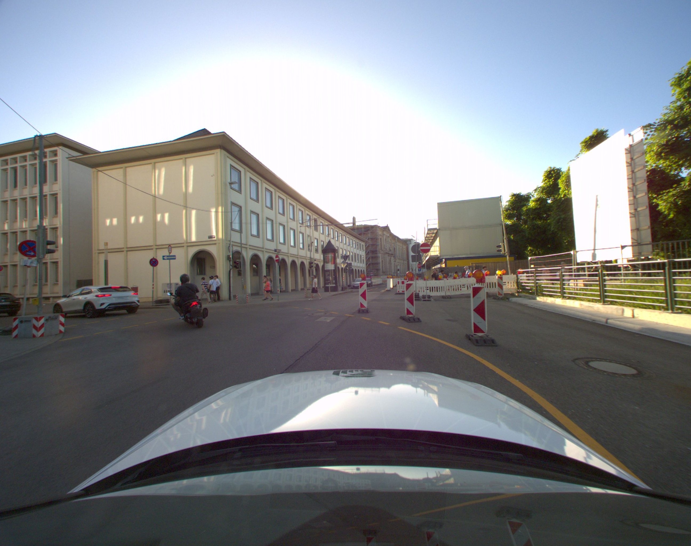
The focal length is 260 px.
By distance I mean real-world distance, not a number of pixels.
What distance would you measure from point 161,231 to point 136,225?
2.42 metres

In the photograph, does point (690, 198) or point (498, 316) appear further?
point (690, 198)

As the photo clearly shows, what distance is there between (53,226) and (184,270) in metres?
17.1

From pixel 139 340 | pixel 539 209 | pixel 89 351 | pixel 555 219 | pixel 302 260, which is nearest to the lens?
pixel 89 351

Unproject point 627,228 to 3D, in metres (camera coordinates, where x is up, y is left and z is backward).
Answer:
(1.59, -10.51, -9.80)

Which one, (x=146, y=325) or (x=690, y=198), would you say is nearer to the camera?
(x=146, y=325)

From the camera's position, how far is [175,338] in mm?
6711

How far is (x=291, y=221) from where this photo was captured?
30.4 meters

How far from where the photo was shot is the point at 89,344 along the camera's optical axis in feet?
21.1

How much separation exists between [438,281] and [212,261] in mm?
18526

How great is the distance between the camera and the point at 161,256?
1976 centimetres

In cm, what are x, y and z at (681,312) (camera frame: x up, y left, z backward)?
(-92, -747, -583)

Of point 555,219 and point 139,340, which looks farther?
point 555,219

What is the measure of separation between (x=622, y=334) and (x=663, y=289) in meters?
3.46

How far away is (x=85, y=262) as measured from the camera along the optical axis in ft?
85.1

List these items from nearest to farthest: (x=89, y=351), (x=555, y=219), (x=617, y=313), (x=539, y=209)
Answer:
(x=89, y=351), (x=617, y=313), (x=555, y=219), (x=539, y=209)

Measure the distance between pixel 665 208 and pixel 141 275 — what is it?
102 feet

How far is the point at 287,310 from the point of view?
1151 cm

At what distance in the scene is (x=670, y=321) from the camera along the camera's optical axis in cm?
588

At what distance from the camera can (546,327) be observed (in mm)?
6640

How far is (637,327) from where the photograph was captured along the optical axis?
605cm

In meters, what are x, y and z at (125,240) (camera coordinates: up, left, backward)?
(2.37, 17.69, -20.35)

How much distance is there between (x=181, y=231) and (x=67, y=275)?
50.6 feet
